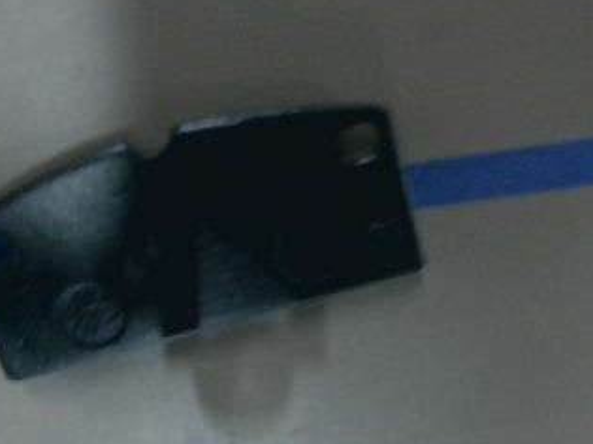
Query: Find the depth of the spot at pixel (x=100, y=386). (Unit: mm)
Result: roughly 188 mm
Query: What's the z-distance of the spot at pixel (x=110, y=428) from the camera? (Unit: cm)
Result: roughly 19.2 cm
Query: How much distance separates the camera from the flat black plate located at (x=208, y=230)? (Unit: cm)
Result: roughly 17.0 cm
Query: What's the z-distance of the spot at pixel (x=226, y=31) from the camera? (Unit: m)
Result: roughly 0.170 m
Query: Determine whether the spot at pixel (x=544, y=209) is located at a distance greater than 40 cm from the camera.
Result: no
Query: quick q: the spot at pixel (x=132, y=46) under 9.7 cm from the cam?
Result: no
